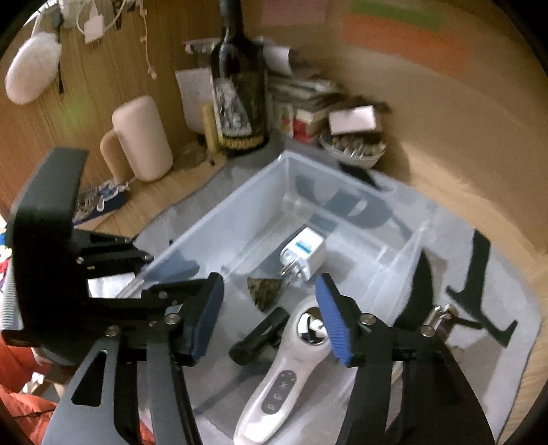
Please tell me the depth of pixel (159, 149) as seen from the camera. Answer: 32.2cm from the camera.
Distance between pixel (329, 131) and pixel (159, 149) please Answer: About 29.2cm.
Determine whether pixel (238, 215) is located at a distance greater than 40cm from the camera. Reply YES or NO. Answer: NO
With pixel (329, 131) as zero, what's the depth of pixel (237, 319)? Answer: -11.9cm.
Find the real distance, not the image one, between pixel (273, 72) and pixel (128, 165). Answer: roughly 30.3cm
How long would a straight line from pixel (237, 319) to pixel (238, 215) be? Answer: Approximately 10.0cm.
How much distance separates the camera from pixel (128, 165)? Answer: About 32.2cm from the camera.
